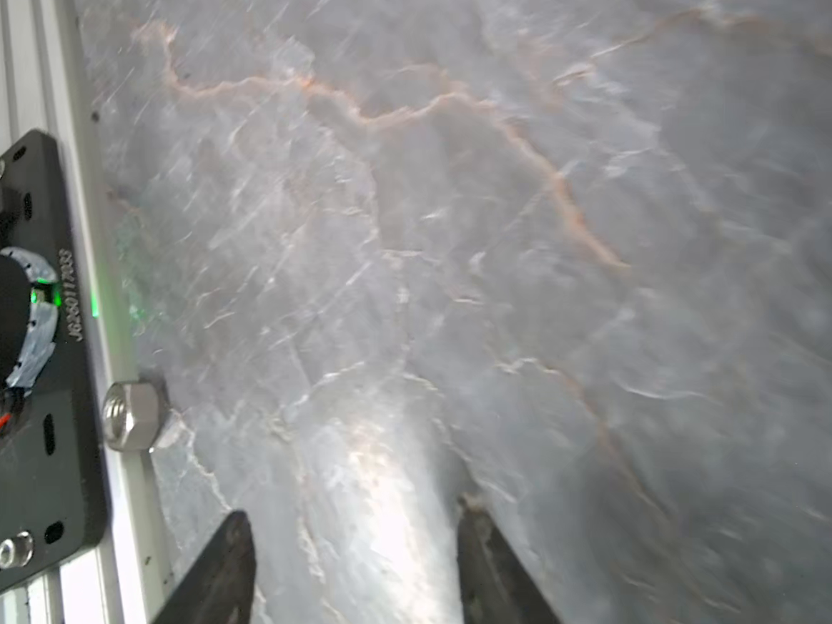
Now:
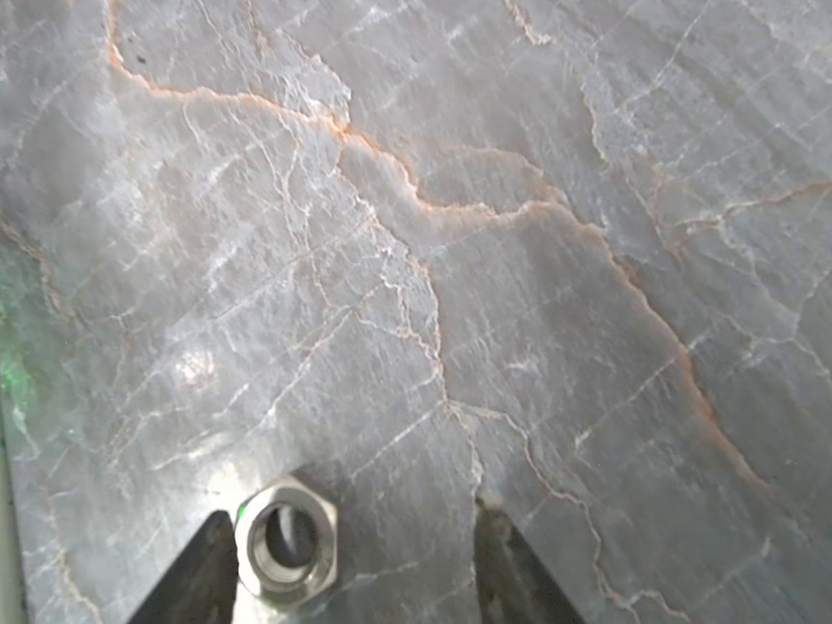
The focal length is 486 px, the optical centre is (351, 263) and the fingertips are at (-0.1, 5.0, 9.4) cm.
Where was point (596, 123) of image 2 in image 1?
[487, 22]
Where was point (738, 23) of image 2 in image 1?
out of view
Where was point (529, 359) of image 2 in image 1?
[438, 210]
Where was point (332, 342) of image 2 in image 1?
[306, 227]
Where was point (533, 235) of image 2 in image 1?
[441, 120]
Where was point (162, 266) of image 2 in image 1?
[205, 202]
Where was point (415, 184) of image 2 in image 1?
[357, 107]
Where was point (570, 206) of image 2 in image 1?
[468, 91]
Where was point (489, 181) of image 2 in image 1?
[408, 90]
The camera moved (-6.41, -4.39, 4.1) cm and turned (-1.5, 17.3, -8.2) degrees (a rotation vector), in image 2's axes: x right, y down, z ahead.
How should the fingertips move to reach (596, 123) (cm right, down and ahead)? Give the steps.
In image 1: (487, 22)
Lens distortion: small
Without the rotation = (487, 22) rotated by (1.5, -17.3, 8.2) degrees = (370, 29)
Shift in x = 370 − 596 = -226 px
Pixels from centre = 370 − 351 = 19 px
Depth = (focal length × move right − pixels from centre × move ahead) ÷ shift = (486 × (-6.41) − 19 × 4.1) ÷ (-226) = (-3115.26 − 77.9) ÷ (-226) = -3193.16 ÷ (-226) = 14.1 cm
Right of the camera ≈ 7.1 cm
Down from the camera ≈ -3.8 cm
From the fingertips = (right, down, depth) − fingertips = (7.1, -3.8, 14.1) − (-0.1, 5.0, 9.4) = (7.2, -8.8, 4.7) cm
Would closing now pinch that exact spot? no
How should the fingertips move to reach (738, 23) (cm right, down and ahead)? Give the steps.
In image 1: out of view, so can't triangulate
Depth by eye ≈ 14.4 cm
Right of the camera ≈ 11.5 cm
Down from the camera ≈ -6.7 cm
From the fingertips = (right, down, depth) − fingertips = (11.5, -6.7, 14.4) − (-0.1, 5.0, 9.4) = (11.6, -11.7, 5.0) cm
Would closing now pinch that exact spot? no
